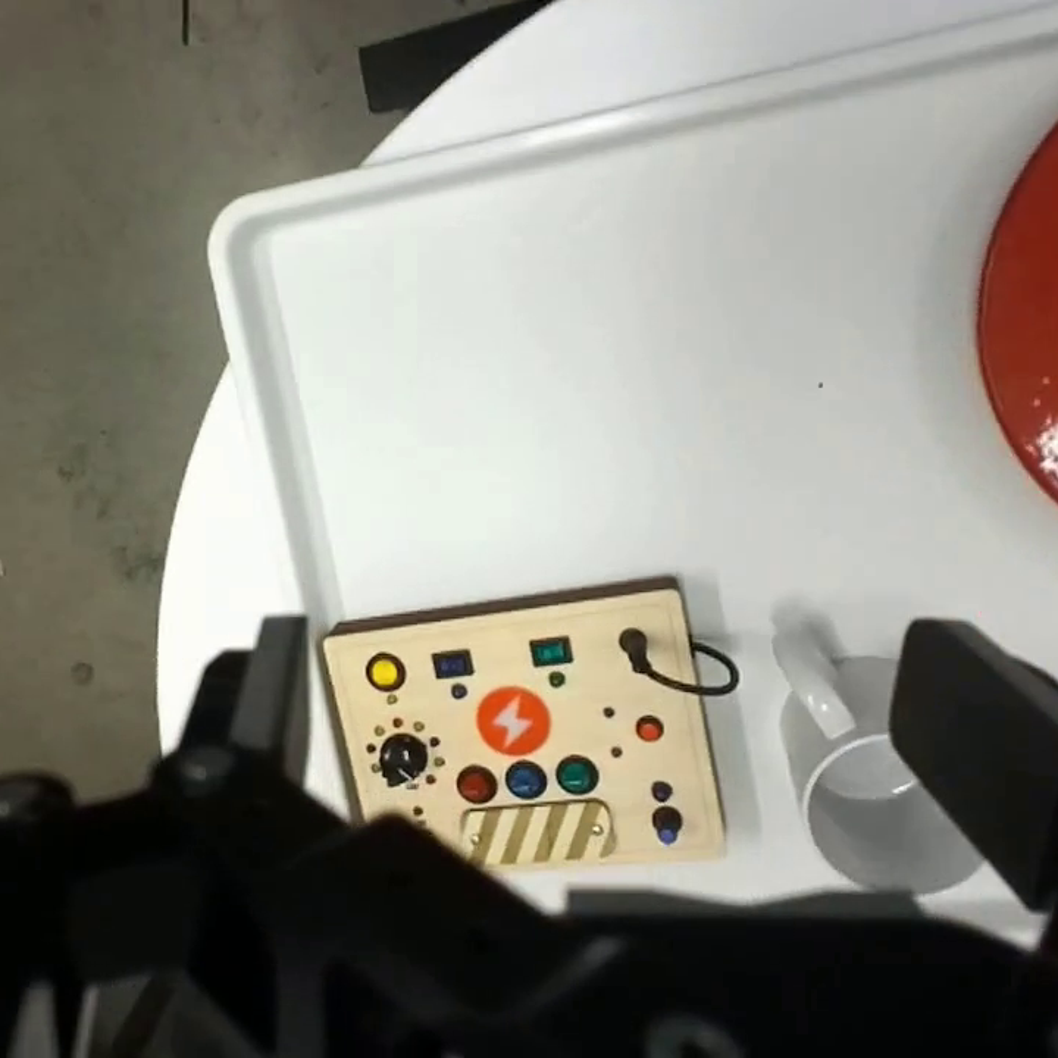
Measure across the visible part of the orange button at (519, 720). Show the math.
Actual span ≈ 4.0 cm
Opposite edges: (476, 720), (550, 720)
Span in pixels = 550 - 476 = 74 px
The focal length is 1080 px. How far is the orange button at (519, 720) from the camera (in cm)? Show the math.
Depth = focal length · actual span / span in pixels = 1080 · 4.0 / 74 = 58.4 cm
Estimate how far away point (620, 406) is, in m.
0.564
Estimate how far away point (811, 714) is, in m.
0.494
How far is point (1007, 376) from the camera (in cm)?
49.5
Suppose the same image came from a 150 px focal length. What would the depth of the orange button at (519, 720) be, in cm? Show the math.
Depth = focal length · actual span / span in pixels = 150 · 4.0 / 74 = 8.1 cm
